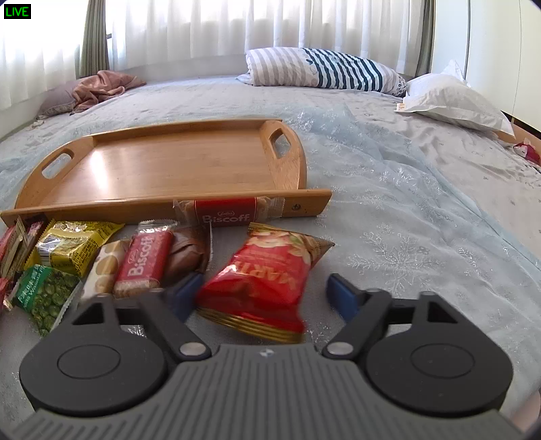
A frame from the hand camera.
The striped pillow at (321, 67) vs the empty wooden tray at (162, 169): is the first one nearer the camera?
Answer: No.
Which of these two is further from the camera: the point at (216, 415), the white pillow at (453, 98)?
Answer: The white pillow at (453, 98) is the more distant one.
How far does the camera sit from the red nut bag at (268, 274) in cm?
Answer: 11.8 cm from the camera.
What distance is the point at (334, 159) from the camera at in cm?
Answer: Close to 32.8 cm.
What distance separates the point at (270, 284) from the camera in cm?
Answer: 11.4 cm from the camera.
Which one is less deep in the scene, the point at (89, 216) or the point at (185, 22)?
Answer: the point at (89, 216)
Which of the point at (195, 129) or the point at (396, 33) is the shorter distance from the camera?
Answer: It's the point at (195, 129).
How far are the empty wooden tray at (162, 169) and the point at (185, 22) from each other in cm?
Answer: Estimated: 157.5 cm.
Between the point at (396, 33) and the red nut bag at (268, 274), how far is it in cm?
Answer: About 194.9 cm, straight-line.
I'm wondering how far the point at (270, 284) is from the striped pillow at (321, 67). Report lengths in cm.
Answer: roughly 125.6 cm
